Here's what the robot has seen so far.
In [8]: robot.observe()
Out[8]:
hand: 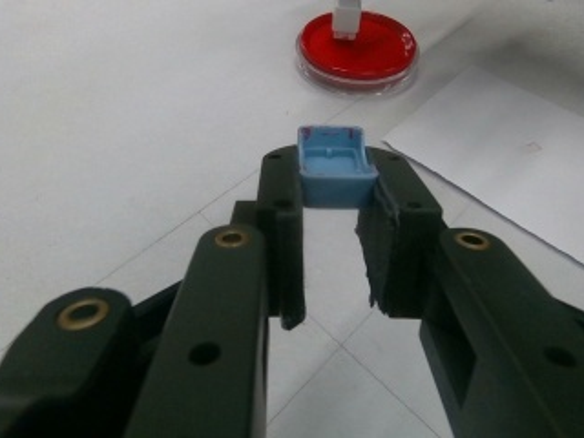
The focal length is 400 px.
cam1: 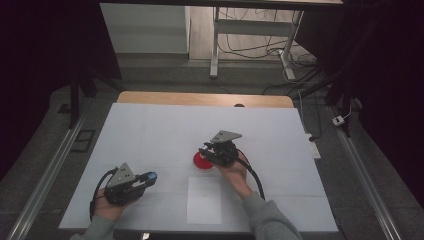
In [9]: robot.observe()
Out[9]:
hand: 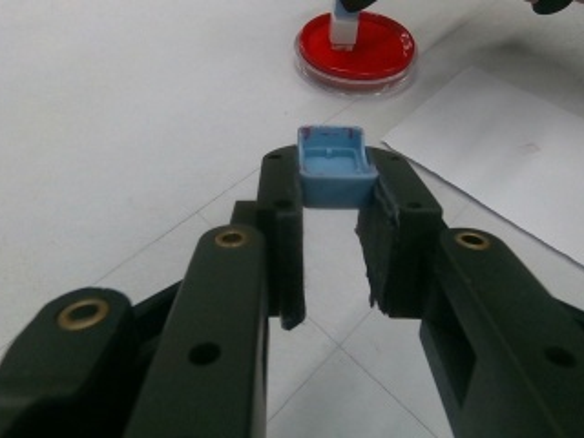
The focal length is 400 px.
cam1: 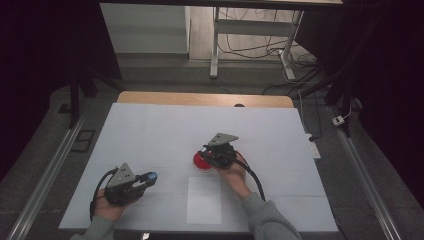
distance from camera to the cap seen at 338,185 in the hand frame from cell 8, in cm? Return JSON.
{"value_cm": 10.3}
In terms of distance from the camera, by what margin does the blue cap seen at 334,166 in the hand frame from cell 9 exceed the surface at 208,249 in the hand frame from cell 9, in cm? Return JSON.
{"value_cm": 3.4}
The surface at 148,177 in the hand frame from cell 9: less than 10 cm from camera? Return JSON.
{"value": false}
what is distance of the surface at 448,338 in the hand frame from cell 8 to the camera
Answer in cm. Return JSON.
{"value_cm": 7.9}
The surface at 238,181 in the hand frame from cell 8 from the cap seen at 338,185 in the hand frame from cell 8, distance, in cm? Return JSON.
{"value_cm": 11.1}
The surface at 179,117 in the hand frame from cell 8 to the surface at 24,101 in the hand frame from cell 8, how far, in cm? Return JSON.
{"value_cm": 9.7}
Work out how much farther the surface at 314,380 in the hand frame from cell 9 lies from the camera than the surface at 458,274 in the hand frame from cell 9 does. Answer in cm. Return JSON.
{"value_cm": 8.0}
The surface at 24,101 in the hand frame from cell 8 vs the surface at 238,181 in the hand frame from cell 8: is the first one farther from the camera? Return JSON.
{"value": true}
